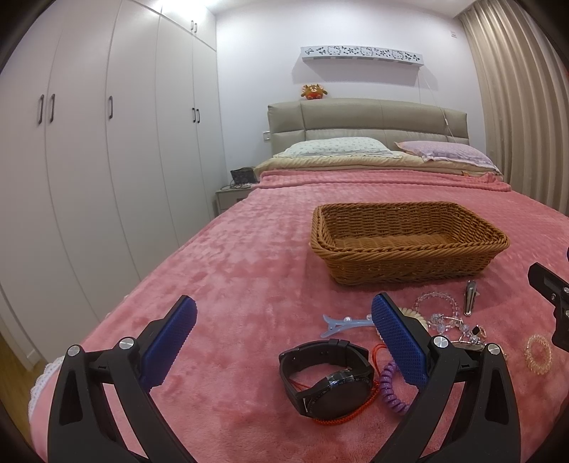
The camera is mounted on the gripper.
[request] Looking at this photo, what's the depth of the black watch at column 327, row 378?
[reply] 11.0 cm
[request] Tell me the distance between the camera and point column 299, row 174.
[reply] 114.7 cm
[request] What's the distance from my viewpoint to point column 420, row 305?
[reply] 20.2 cm
[request] I'd like the distance from the camera to point column 377, row 395.
[reply] 12.0 cm
[request] Find the distance between point column 215, row 82 and the camera.
[reply] 167.0 cm
[request] How far from the camera would you say point column 353, row 155 is?
[reply] 116.3 cm
[request] How far from the camera would you say point column 374, row 251 is?
[reply] 21.3 cm
[request] Say the depth of point column 200, row 367.
[reply] 15.9 cm
